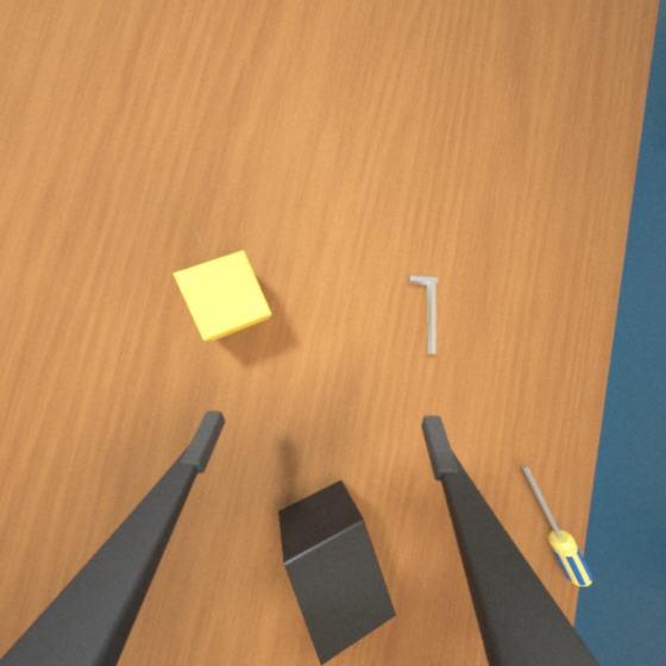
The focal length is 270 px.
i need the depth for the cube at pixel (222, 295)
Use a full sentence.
In this image, the depth of the cube at pixel (222, 295) is roughly 14.3 cm.
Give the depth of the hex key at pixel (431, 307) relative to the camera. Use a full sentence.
Looking through the camera, the hex key at pixel (431, 307) is about 21.1 cm away.
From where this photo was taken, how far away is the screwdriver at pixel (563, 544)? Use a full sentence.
In this image, the depth of the screwdriver at pixel (563, 544) is roughly 22.9 cm.
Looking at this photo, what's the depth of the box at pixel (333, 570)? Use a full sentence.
Looking through the camera, the box at pixel (333, 570) is about 14.7 cm away.
